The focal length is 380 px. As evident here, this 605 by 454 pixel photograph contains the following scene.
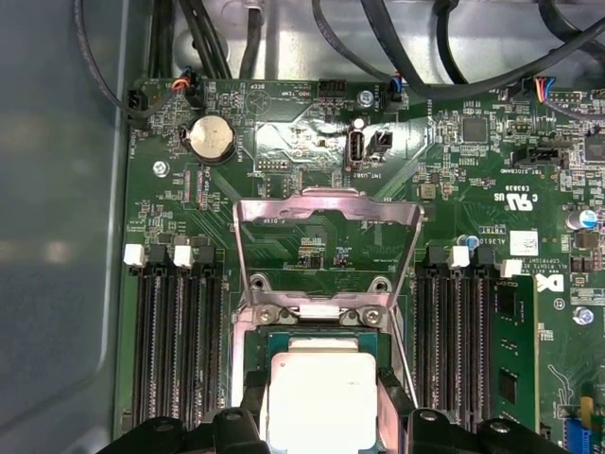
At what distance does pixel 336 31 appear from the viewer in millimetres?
193

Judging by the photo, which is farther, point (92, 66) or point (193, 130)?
point (193, 130)

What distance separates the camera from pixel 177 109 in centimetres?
17.6

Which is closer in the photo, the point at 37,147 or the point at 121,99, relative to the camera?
the point at 37,147

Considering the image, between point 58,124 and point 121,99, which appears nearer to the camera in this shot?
point 58,124

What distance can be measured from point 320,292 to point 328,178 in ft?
0.172

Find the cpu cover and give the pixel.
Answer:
(325, 203)

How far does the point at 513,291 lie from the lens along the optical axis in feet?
0.490

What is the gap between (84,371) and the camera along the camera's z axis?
147 millimetres

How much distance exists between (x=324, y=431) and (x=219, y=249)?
88 millimetres

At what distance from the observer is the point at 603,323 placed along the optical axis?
0.169 meters

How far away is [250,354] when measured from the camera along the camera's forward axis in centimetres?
16.5

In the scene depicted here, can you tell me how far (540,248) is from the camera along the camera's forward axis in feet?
0.564

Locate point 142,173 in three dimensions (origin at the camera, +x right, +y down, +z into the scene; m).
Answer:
(-0.073, -0.027, 0.174)

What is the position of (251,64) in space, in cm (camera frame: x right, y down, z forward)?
(-2.5, -8.6, 19.3)

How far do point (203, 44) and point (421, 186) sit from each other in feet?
0.423

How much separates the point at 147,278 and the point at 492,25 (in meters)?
0.214

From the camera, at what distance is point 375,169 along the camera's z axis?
0.174 m
